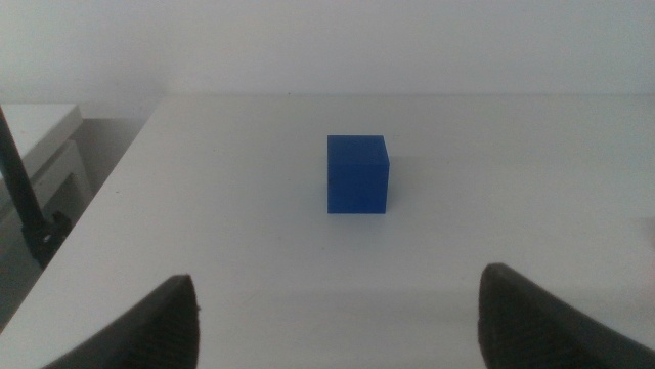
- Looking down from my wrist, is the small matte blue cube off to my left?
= no
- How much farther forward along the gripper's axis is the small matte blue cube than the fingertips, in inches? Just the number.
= 9.8
